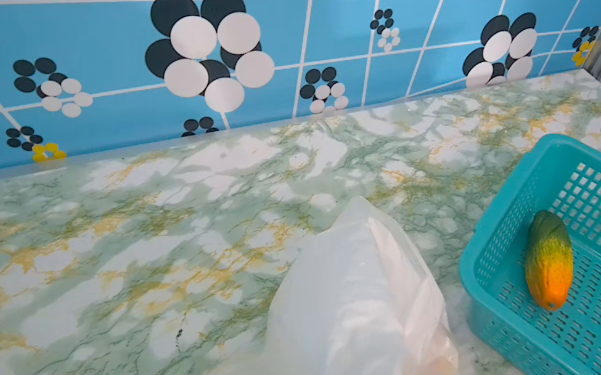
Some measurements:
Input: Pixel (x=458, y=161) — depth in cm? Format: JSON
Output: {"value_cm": 58.0}
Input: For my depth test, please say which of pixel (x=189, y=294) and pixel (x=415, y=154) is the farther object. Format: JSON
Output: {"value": "pixel (x=415, y=154)"}
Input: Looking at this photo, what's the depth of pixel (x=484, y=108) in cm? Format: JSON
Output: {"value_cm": 65.5}
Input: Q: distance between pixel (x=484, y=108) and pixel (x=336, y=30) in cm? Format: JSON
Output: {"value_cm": 28.0}
